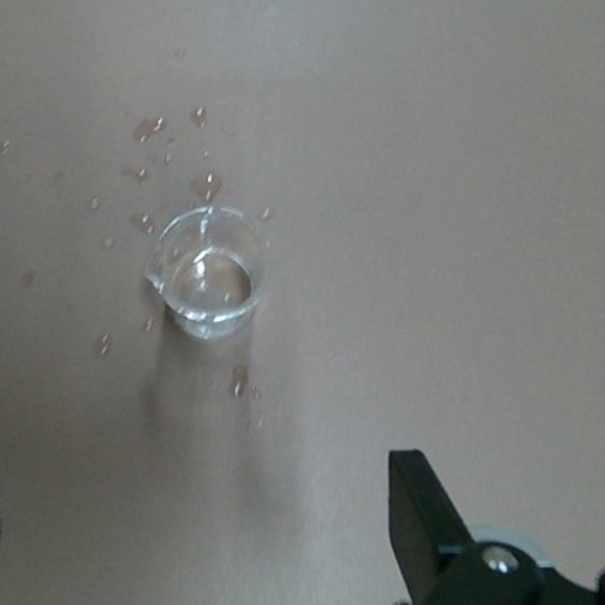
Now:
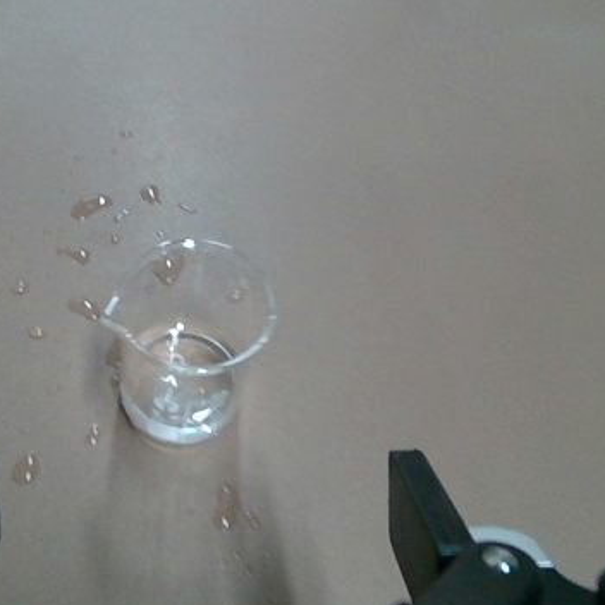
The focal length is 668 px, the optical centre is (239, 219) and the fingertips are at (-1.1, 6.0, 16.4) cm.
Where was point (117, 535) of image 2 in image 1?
[162, 396]
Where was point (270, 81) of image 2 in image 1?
out of view
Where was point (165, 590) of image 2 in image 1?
[194, 434]
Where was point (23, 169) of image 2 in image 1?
[94, 91]
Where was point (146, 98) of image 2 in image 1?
[200, 11]
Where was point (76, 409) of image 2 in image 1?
[135, 306]
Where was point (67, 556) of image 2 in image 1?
[128, 408]
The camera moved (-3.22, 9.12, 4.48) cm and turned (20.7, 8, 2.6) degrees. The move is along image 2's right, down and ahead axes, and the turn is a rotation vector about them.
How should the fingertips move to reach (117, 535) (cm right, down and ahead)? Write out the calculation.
In image 1: (162, 396)
Lens distortion: small
Corrected for the turn = (162, 396) rotated by (-20.7, -8, -2.6) degrees = (56, 714)
Disparity in y = 714 - 535 = 179 px
Pixels from centre = 714 - 219 = 495 px
Depth = (focal length · move down - pixels from centre · move ahead) / disparity = (668 · 9.12 - 495 · 4.48) / 179 = (6092.16 - 2217.6) / 179 = 3874.56 / 179 = 21.6 cm
Right of the camera = (x - centre x) · depth / focal length = (117 - 239) · 21.6 / 668 = -3.9 cm
Down from the camera = (y - centre y) · depth / focal length = (535 - 219) · 21.6 / 668 = 10.2 cm
From the fingertips = (right, down, depth) - fingertips = (-3.9, 10.2, 21.6) - (-1.1, 6.0, 16.4) = (-2.8, 4.2, 5.2) cm
Between the fingers? no
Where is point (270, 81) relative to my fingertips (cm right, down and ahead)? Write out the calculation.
In image 1: out of view, so can't triangulate
Estimated depth ≈ 38.7 cm
Right of the camera = (x - centre x) · depth / focal length = (270 - 239) · 38.7 / 668 = 1.8 cm
Down from the camera = (y - centre y) · depth / focal length = (81 - 219) · 38.7 / 668 = -8.0 cm
From the fingertips = (right, down, depth) - fingertips = (1.8, -8.0, 38.7) - (-1.1, 6.0, 16.4) = (2.9, -14.0, 22.3) cm
Between the fingers? no
